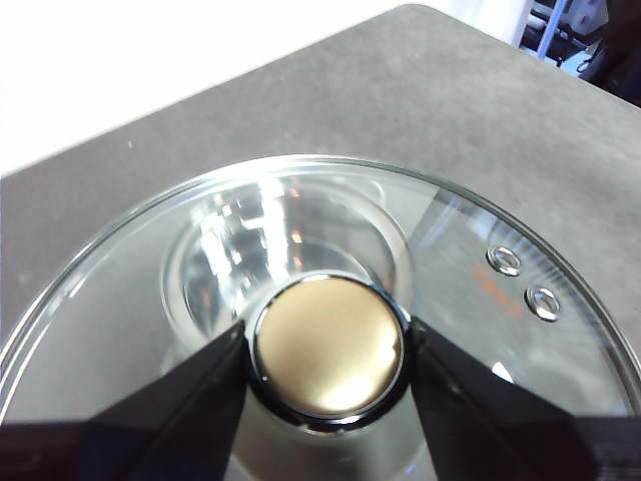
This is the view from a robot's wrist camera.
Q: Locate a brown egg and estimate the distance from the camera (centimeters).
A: Not in this picture
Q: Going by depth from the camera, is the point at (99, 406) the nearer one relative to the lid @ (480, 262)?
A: No
